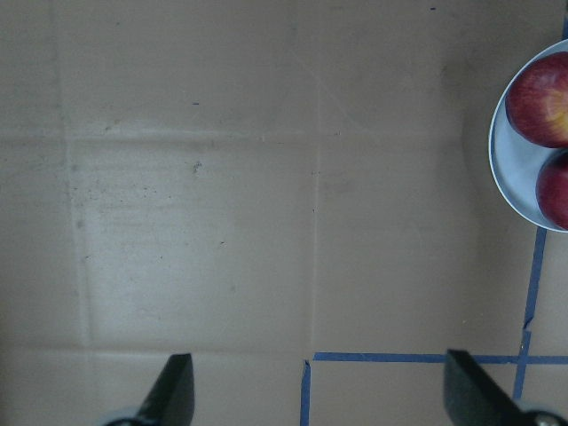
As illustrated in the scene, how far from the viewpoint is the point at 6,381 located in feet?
1.520

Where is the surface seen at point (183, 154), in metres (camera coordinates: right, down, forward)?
(-0.102, -0.059, 0.411)

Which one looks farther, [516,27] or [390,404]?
[390,404]

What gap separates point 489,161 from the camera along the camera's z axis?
0.407 meters

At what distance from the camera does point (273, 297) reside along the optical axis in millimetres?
440

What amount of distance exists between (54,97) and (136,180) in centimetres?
11.1

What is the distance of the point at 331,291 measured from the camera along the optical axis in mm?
438

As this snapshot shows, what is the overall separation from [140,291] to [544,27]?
476 millimetres

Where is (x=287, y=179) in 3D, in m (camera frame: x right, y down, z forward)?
(0.002, -0.035, 0.415)

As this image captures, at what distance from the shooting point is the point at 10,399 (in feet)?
1.534

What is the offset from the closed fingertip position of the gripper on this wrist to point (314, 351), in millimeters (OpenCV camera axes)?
(20, 92, 292)

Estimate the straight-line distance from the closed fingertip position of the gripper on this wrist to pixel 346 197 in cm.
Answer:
27.2

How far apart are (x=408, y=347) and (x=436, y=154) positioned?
0.687ft

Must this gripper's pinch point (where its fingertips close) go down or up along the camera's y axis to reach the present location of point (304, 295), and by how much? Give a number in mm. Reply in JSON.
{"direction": "down", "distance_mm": 28}

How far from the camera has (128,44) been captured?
1.283ft

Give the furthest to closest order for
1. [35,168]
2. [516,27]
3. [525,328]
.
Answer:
[525,328] > [35,168] > [516,27]

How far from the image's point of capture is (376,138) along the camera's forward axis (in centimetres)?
40.5

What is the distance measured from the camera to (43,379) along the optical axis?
462mm

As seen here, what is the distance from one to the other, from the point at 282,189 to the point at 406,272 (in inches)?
6.16

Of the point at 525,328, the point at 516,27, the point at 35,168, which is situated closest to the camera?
the point at 516,27

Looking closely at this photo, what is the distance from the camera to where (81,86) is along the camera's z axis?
1.311 ft

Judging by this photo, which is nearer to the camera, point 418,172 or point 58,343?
point 418,172

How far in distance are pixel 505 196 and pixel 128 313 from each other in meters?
0.404

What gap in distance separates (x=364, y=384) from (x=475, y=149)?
0.914ft

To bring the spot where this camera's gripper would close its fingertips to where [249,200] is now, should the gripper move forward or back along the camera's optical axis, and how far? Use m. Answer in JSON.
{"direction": "forward", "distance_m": 0.259}

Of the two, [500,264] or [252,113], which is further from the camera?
[500,264]

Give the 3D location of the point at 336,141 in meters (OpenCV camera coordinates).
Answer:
(0.051, -0.072, 0.406)
